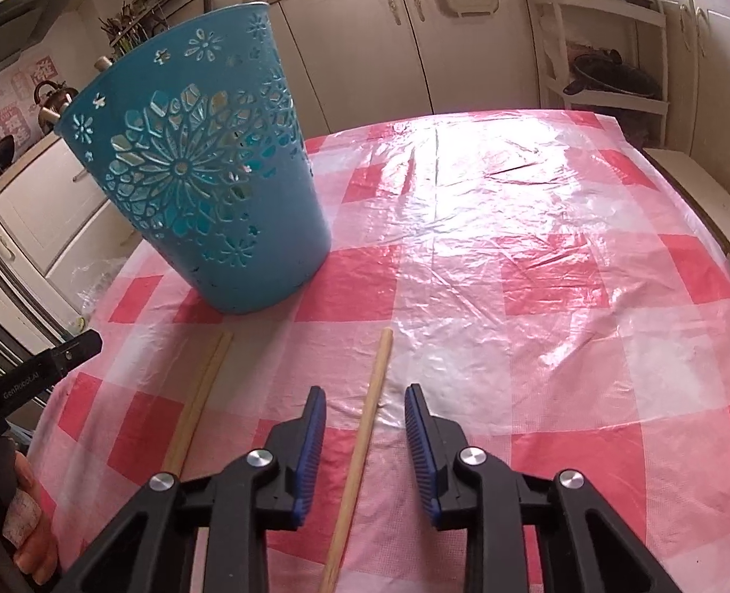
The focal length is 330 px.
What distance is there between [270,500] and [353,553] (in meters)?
0.05

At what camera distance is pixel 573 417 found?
0.328 ft

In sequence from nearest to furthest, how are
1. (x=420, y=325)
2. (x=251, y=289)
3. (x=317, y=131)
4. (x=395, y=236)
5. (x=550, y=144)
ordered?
(x=420, y=325), (x=251, y=289), (x=395, y=236), (x=550, y=144), (x=317, y=131)

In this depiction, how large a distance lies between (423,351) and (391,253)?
2.83 inches

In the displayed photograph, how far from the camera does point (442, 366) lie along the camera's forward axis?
0.14m

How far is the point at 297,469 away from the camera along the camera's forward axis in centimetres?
7.6

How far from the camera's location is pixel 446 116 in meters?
0.32

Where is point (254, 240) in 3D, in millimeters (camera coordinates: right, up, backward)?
(-57, 30, -161)

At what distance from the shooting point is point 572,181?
0.631ft

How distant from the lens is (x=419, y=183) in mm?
240

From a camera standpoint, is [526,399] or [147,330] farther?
[147,330]

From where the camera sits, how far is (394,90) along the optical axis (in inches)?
36.63

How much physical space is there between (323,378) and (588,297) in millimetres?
134

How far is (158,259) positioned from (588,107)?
0.99 metres

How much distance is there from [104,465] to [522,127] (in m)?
0.44

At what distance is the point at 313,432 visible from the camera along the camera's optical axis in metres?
0.10

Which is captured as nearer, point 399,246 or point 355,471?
point 355,471

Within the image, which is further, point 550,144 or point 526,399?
point 550,144

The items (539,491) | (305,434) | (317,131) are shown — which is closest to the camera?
(539,491)

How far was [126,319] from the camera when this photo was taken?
0.24 metres

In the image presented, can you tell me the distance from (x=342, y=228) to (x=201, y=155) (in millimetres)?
120

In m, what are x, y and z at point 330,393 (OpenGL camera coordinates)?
(-0.016, -0.043, -0.142)

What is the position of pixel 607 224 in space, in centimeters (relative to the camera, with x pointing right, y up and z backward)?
(14.9, 4.7, -15.8)
